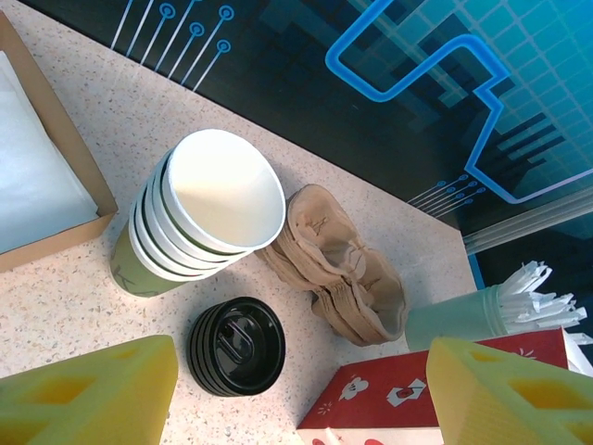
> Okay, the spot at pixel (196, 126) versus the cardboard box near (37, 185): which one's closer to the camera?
Pretty sure it's the cardboard box near (37, 185).
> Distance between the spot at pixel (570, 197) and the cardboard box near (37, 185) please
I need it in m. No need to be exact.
0.95 m
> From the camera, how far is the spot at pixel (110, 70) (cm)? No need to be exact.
Somewhere near 43 cm.
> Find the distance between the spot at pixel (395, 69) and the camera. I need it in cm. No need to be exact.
Around 50 cm.
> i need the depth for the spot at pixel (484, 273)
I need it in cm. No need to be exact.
Depth: 90 cm.
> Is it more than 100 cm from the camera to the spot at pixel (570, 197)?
No
